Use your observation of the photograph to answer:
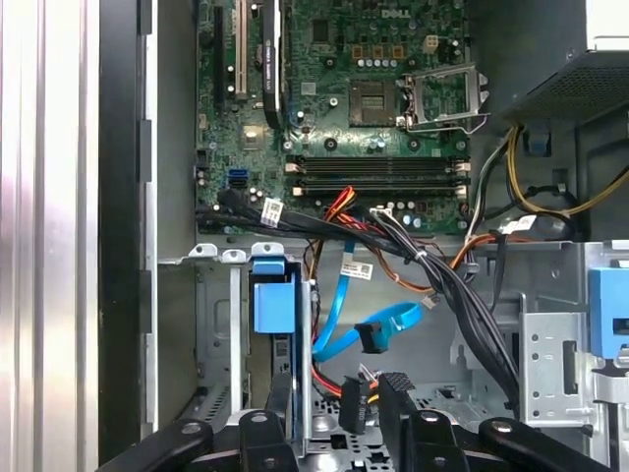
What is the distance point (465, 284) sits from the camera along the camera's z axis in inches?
10.94

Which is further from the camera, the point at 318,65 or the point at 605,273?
the point at 318,65

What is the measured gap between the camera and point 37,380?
1.186 ft

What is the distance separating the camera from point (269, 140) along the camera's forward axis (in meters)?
0.350

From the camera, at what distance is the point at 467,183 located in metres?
0.334

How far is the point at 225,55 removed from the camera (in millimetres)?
346

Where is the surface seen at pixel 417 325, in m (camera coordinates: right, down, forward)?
(0.098, 0.080, 0.365)

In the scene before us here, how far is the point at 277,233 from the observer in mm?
287

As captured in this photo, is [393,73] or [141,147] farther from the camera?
[393,73]

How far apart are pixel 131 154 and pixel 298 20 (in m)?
0.242

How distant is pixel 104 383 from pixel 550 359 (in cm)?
22.9

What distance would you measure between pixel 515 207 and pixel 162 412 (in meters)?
0.337

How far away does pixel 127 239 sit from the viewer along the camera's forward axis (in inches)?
7.49

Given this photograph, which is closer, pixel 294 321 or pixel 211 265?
pixel 294 321

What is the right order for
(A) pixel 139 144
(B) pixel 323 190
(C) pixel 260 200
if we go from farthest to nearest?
1. (C) pixel 260 200
2. (B) pixel 323 190
3. (A) pixel 139 144

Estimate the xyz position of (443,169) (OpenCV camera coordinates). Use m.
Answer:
(0.116, -0.062, 0.344)

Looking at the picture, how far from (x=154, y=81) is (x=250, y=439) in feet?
0.586

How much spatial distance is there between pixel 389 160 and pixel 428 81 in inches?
3.29

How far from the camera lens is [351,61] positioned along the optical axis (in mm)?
354

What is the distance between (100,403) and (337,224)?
17.6 cm

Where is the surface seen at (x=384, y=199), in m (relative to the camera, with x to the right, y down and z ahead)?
(0.064, -0.036, 0.345)

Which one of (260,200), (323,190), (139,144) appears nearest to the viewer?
(139,144)

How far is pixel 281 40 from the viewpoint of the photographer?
0.930ft
